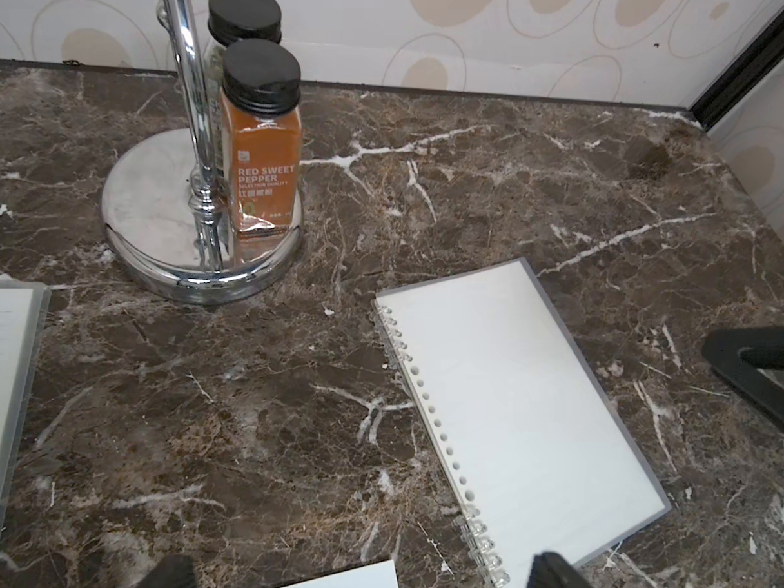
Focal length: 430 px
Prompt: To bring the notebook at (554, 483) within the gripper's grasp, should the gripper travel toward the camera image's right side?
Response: yes

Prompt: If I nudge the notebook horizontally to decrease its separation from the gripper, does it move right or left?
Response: left

